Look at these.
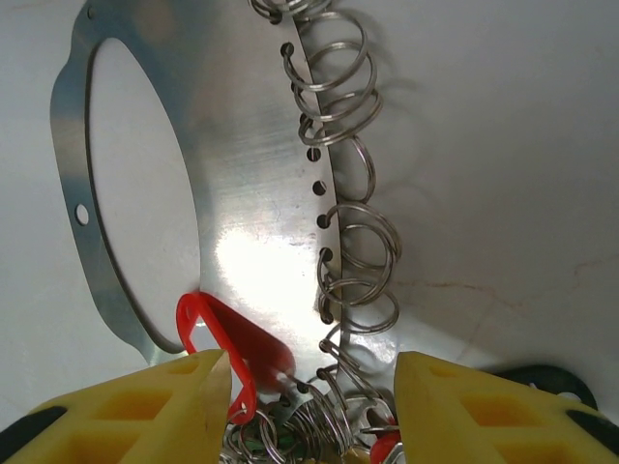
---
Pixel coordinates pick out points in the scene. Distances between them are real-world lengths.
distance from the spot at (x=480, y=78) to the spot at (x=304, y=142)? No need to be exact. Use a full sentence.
Between the spot at (x=480, y=78) and the spot at (x=304, y=142), the distance is 2in.
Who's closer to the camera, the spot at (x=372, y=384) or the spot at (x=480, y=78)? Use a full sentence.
Between the spot at (x=372, y=384) and the spot at (x=480, y=78), the lens is nearest to the spot at (x=480, y=78).
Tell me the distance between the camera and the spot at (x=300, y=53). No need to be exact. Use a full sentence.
The z-distance from the camera to the spot at (x=300, y=53) is 4in.
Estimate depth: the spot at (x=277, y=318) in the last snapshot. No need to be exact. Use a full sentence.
The camera's distance to the spot at (x=277, y=318) in the last snapshot comes out to 5in.
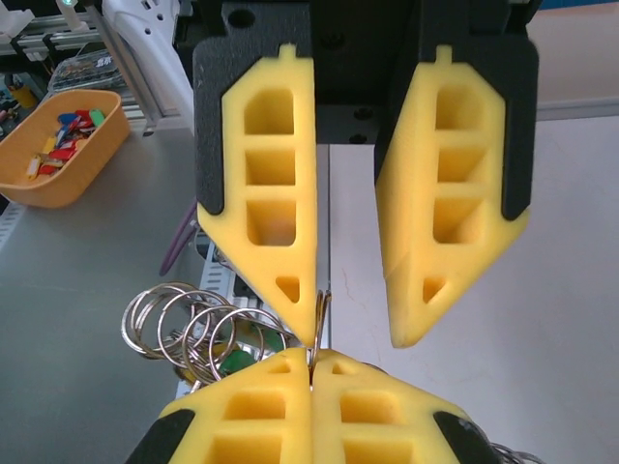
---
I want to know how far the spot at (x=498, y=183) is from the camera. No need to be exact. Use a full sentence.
In camera coordinates, the spot at (x=498, y=183) has a depth of 3in.
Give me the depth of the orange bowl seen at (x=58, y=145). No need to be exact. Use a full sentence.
In camera coordinates, the orange bowl seen at (x=58, y=145) has a depth of 27in.
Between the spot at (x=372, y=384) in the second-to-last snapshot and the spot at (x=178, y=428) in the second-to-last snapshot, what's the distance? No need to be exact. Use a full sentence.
The segment joining the spot at (x=372, y=384) in the second-to-last snapshot and the spot at (x=178, y=428) in the second-to-last snapshot has a length of 3in.
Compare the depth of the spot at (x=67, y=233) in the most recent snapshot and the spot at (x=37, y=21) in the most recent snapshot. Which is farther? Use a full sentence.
Seen from the camera, of the spot at (x=67, y=233) in the most recent snapshot and the spot at (x=37, y=21) in the most recent snapshot the further one is the spot at (x=37, y=21) in the most recent snapshot.
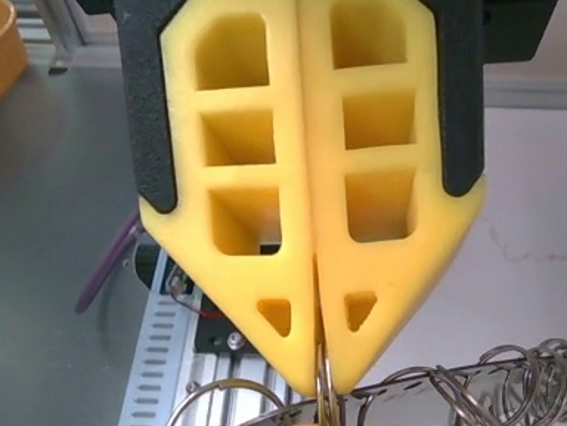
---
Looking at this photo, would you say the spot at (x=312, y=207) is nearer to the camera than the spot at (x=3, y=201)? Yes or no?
Yes
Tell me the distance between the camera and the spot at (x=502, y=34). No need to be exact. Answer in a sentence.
The camera's distance to the spot at (x=502, y=34) comes out to 5in.
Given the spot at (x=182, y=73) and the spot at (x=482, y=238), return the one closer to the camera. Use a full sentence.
Measured from the camera, the closer of the spot at (x=182, y=73) and the spot at (x=482, y=238) is the spot at (x=182, y=73).
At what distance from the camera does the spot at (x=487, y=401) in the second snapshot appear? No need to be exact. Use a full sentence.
The distance between the lens and the spot at (x=487, y=401) in the second snapshot is 15in.
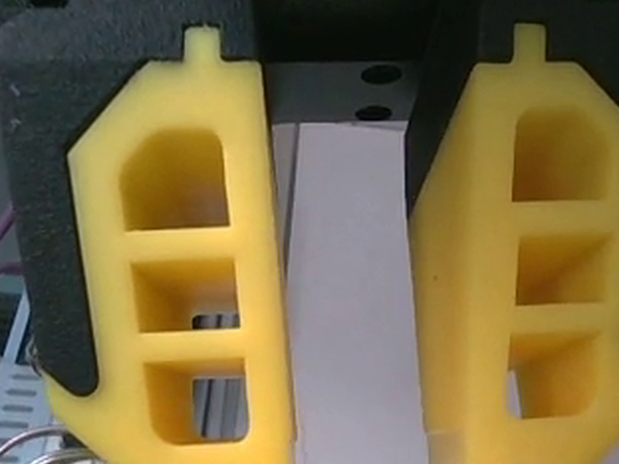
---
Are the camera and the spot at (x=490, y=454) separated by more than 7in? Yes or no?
No
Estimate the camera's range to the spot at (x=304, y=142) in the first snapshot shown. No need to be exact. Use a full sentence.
The spot at (x=304, y=142) in the first snapshot shown lies at roughly 4in from the camera.
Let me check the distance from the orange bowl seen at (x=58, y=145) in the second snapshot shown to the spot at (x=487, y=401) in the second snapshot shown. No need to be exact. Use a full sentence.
The straight-line distance between the orange bowl seen at (x=58, y=145) in the second snapshot shown and the spot at (x=487, y=401) in the second snapshot shown is 31in.
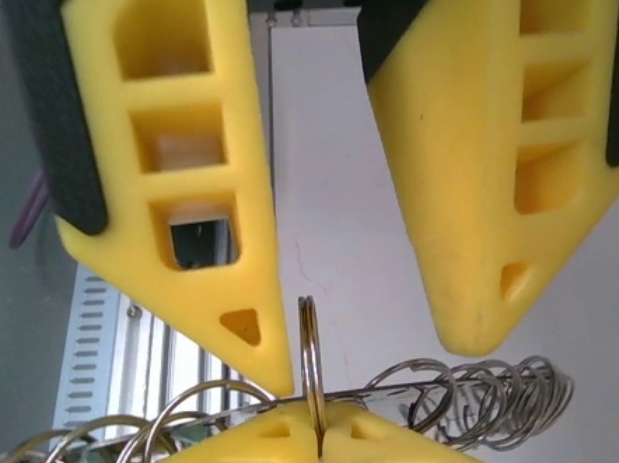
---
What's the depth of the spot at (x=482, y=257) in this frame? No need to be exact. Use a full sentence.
By my estimate, the spot at (x=482, y=257) is 3in from the camera.
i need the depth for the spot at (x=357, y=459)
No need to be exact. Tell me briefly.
From the lens, the spot at (x=357, y=459) is about 3in away.
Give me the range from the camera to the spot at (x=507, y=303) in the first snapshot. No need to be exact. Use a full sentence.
The camera is separated from the spot at (x=507, y=303) in the first snapshot by 4in.
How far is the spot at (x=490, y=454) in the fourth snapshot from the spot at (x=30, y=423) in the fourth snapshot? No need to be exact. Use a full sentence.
The spot at (x=490, y=454) in the fourth snapshot and the spot at (x=30, y=423) in the fourth snapshot sit about 17in from each other.
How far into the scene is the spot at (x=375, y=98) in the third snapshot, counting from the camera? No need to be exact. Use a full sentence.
From where the picture was taken, the spot at (x=375, y=98) in the third snapshot is about 3in away.
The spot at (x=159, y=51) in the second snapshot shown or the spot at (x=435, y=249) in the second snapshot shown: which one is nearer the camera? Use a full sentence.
Comparing the spot at (x=159, y=51) in the second snapshot shown and the spot at (x=435, y=249) in the second snapshot shown, the smaller distance from the camera belongs to the spot at (x=435, y=249) in the second snapshot shown.
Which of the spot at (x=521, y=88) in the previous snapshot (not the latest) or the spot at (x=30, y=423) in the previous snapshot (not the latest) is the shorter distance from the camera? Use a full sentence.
Comparing the spot at (x=521, y=88) in the previous snapshot (not the latest) with the spot at (x=30, y=423) in the previous snapshot (not the latest), the nearer to the camera is the spot at (x=521, y=88) in the previous snapshot (not the latest).
